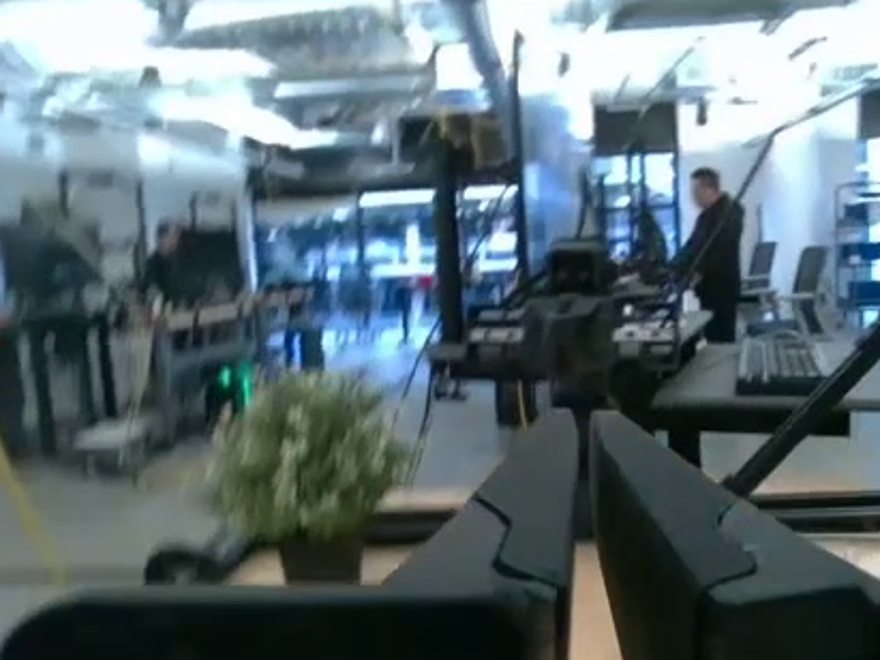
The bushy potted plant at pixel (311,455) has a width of 15.3 cm.
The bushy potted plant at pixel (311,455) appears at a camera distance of 56.2 cm.
